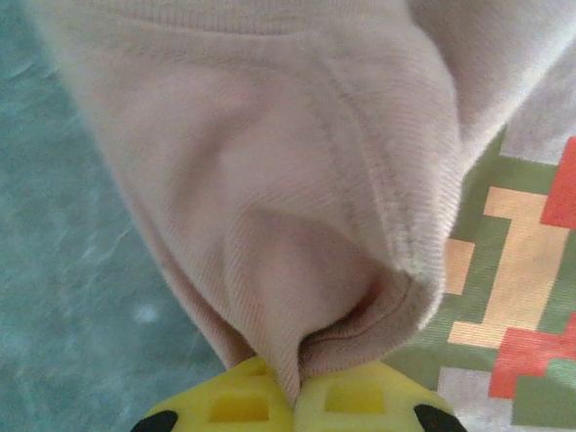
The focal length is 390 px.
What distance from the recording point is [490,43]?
72 millimetres

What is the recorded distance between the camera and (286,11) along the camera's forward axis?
0.243ft

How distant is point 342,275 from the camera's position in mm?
75

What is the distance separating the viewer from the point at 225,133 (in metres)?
0.079

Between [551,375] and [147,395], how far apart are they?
0.109 m

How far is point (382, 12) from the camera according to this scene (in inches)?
2.85

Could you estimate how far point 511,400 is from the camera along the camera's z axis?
0.102m

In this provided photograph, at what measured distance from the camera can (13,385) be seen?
103 mm

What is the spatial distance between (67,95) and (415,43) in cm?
7.5

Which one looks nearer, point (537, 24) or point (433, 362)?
point (537, 24)

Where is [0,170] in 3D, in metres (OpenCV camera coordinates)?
(-0.067, -0.011, 0.090)

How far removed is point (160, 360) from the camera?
102mm

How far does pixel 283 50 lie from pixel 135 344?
0.081m

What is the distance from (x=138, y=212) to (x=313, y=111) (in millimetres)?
47

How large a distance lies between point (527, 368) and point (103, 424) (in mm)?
116

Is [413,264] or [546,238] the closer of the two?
[413,264]

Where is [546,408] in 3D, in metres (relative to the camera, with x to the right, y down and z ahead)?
(0.071, 0.052, 0.103)

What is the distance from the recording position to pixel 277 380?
0.231ft

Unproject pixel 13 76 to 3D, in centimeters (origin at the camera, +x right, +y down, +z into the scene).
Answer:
(-6.1, -3.1, 8.6)

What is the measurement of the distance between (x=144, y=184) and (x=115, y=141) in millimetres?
12

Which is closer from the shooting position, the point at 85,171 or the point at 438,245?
the point at 438,245
